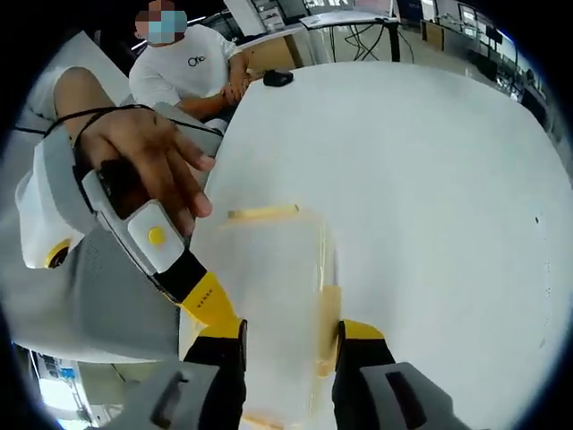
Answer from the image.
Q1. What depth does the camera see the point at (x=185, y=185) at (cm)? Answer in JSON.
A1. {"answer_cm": 10.0}

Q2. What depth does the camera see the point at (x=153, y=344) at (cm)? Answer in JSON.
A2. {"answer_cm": 18.7}

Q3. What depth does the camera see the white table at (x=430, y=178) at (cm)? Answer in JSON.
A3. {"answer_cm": 18.3}

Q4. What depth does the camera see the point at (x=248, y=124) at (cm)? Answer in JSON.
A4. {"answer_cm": 32.9}

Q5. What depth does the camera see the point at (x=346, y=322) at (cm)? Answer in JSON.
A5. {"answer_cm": 9.7}

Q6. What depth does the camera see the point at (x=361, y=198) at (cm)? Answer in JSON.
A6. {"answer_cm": 20.4}

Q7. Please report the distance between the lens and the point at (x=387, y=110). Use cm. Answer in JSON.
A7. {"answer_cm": 24.3}

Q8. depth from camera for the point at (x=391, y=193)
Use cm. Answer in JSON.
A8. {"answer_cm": 19.4}

